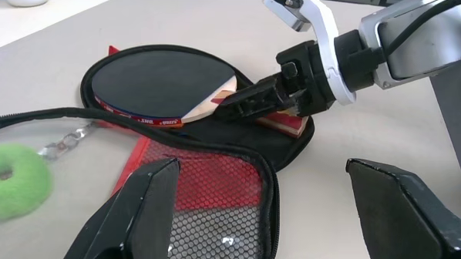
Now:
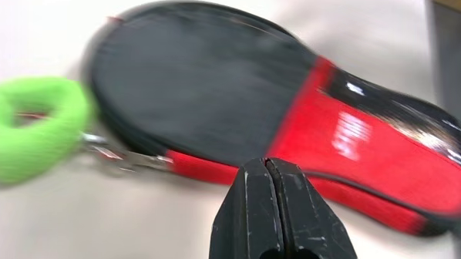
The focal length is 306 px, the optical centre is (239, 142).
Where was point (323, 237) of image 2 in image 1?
on the gripper
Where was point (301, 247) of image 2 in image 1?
on the gripper
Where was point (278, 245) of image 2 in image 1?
on the gripper
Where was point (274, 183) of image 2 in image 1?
on the gripper
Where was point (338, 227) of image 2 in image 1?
on the gripper
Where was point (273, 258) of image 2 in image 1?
on the gripper
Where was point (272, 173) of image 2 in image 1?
on the gripper
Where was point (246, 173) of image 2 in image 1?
on the gripper
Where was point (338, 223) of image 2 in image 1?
on the gripper
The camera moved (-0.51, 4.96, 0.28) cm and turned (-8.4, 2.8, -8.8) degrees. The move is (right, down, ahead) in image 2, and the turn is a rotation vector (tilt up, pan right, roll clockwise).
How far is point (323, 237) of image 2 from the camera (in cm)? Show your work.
Match in image 1: it moves with the camera, so can't triangulate
Depth ≈ 6.3 cm
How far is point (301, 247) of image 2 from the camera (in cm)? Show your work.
Match in image 1: it moves with the camera, so can't triangulate
Depth ≈ 6.0 cm
